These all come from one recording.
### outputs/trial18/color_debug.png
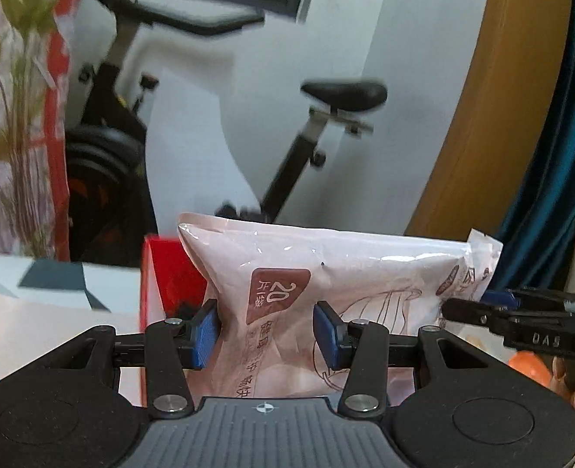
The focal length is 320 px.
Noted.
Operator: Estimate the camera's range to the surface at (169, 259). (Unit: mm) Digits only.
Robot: 345
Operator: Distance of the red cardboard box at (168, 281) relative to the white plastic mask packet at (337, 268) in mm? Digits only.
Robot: 265
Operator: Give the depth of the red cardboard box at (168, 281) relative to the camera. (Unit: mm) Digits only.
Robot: 359
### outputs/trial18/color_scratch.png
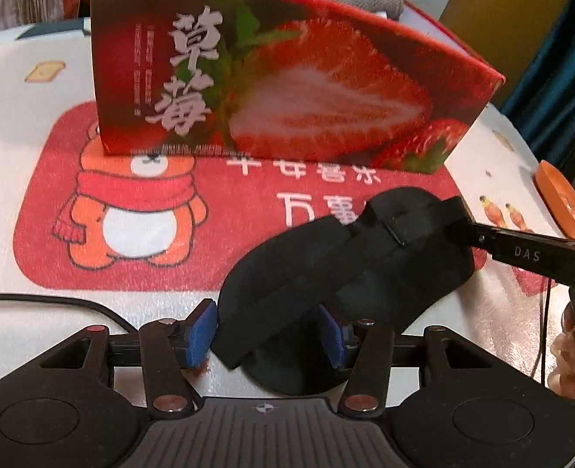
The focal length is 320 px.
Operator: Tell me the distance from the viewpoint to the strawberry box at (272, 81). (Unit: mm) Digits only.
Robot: 186
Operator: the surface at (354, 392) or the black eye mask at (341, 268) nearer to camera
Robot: surface at (354, 392)
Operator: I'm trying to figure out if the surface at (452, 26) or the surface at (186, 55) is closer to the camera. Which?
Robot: surface at (186, 55)
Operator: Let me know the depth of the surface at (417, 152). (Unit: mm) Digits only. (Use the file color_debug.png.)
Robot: 816
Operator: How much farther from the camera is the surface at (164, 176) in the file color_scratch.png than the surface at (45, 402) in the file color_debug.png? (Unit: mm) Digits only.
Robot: 162
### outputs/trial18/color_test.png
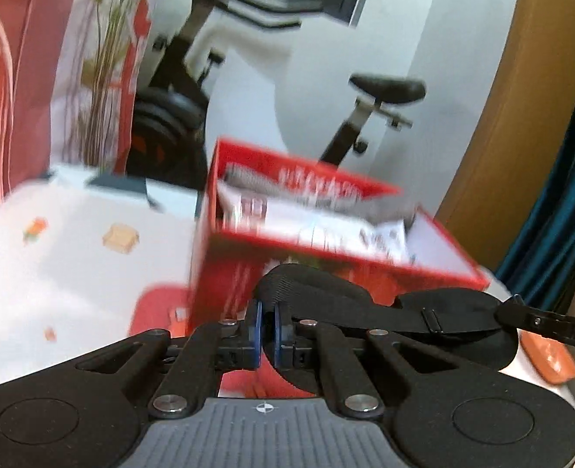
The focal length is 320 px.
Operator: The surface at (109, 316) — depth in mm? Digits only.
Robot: 268
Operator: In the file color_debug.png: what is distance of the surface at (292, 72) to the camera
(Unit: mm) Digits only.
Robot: 1042
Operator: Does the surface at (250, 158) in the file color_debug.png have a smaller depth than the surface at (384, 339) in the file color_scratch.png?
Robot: no
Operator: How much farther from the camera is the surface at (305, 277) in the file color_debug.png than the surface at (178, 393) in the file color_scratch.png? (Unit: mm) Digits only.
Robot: 83
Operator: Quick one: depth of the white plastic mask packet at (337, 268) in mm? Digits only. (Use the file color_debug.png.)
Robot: 154
